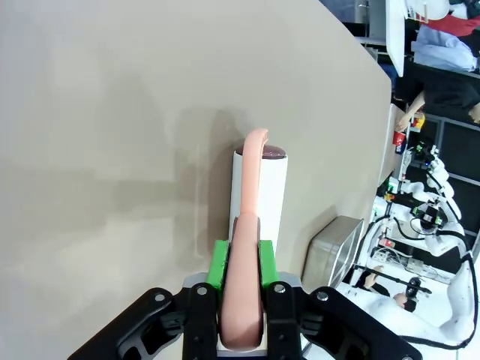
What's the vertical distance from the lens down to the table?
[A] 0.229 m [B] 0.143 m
[B] 0.143 m
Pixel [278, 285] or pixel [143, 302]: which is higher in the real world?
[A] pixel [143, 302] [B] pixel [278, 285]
[B] pixel [278, 285]
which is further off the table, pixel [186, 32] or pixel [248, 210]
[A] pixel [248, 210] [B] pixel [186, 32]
[A] pixel [248, 210]
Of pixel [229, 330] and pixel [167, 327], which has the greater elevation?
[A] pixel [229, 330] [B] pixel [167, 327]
[A] pixel [229, 330]
